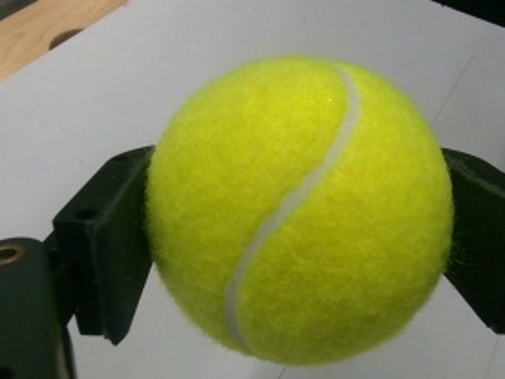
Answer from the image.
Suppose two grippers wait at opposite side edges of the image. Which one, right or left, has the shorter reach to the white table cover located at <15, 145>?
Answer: left
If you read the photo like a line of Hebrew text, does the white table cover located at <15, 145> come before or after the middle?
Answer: after
